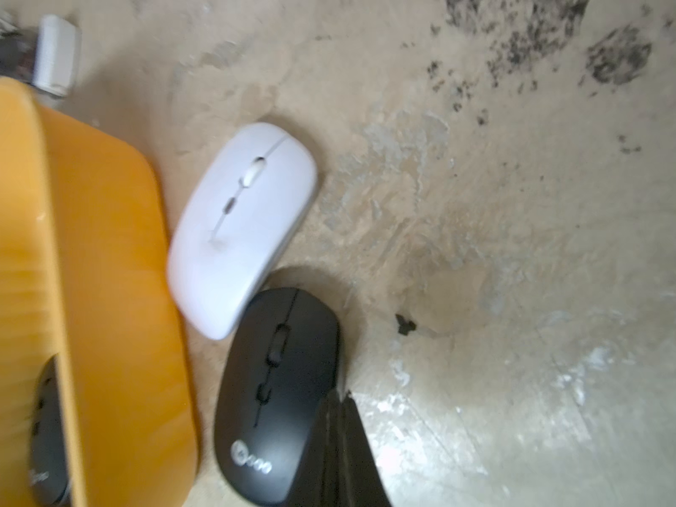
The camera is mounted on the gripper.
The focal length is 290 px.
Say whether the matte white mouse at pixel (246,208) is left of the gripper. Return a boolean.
true
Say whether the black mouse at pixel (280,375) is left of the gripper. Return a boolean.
true
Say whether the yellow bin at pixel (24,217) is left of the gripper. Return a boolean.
true
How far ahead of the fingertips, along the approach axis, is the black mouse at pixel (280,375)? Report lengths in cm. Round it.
3 cm or so.
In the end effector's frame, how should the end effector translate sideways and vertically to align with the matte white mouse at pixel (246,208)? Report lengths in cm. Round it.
It's 4 cm left and 5 cm up.
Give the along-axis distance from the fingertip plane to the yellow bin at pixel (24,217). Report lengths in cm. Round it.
14 cm more.
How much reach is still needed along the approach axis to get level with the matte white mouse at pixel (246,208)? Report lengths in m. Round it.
About 0.07 m along the axis.
